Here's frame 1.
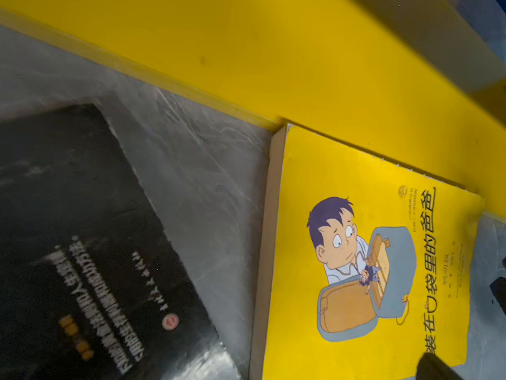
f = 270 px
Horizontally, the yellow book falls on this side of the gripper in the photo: right
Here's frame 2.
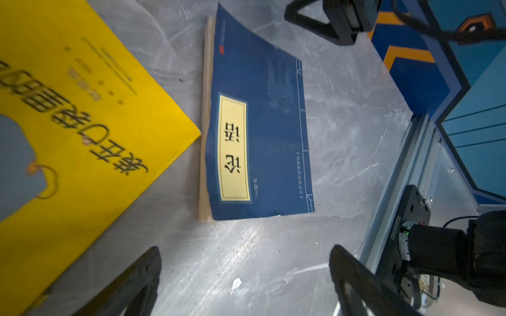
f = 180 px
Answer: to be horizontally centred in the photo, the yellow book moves right.
